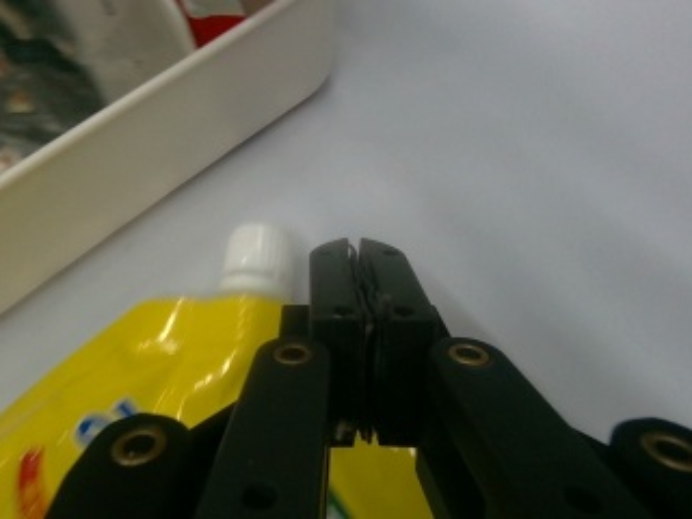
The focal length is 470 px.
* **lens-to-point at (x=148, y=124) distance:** 0.127 m
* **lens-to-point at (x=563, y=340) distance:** 0.134 m
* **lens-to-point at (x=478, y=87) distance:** 0.180 m
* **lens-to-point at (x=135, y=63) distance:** 0.123 m
